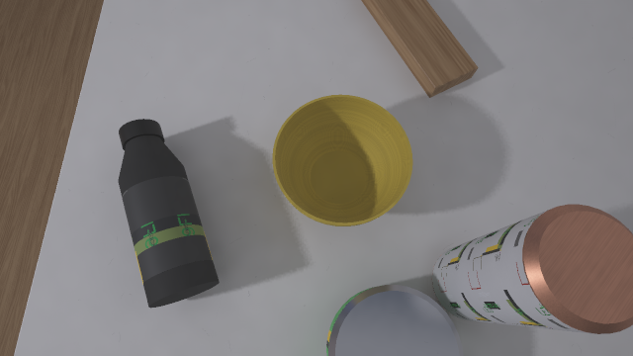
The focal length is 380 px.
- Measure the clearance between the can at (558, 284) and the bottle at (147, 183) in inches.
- about 6.0 inches
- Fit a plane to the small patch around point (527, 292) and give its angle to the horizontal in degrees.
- about 89 degrees
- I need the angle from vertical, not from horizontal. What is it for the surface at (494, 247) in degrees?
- about 0 degrees
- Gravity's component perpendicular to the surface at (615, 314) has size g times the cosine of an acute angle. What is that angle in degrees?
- about 0 degrees
